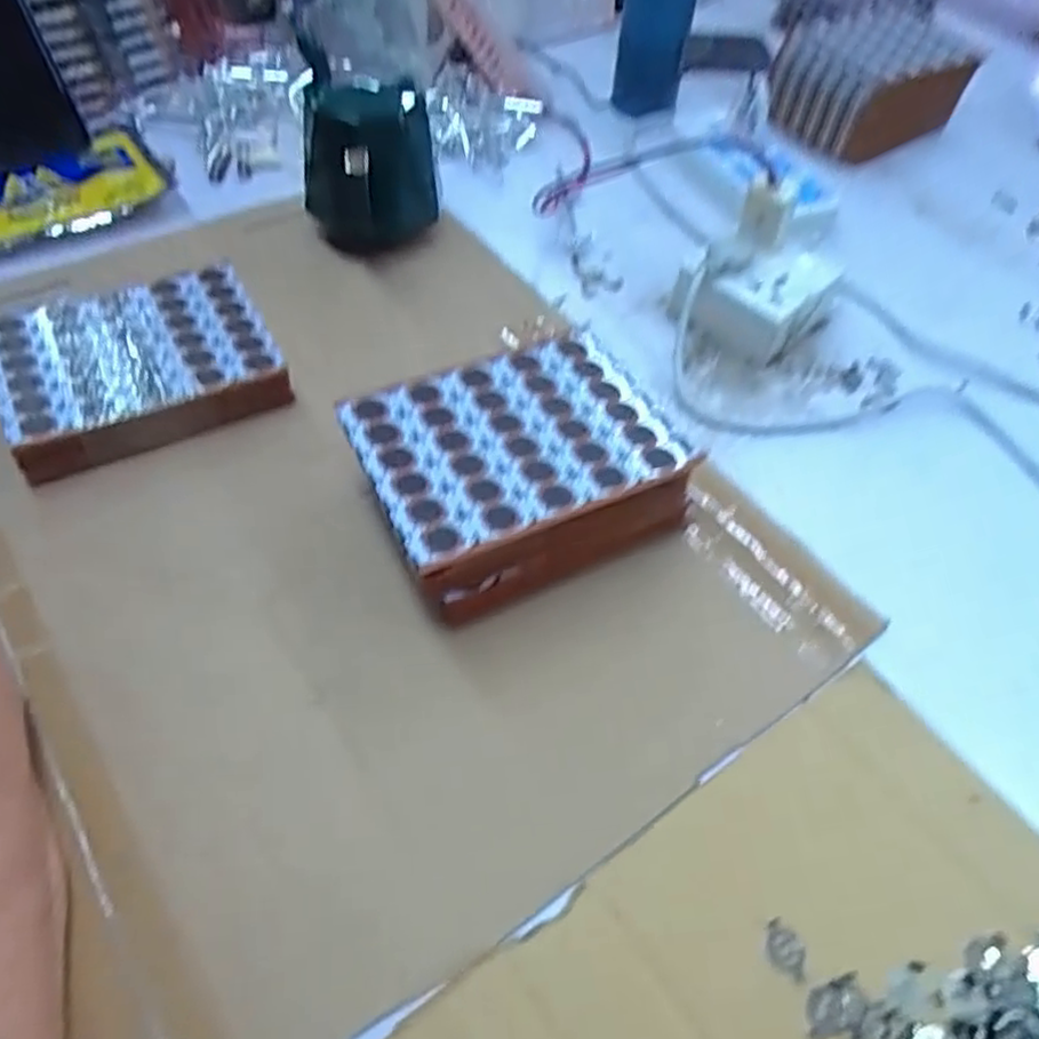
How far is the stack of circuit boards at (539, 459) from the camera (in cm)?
42.1
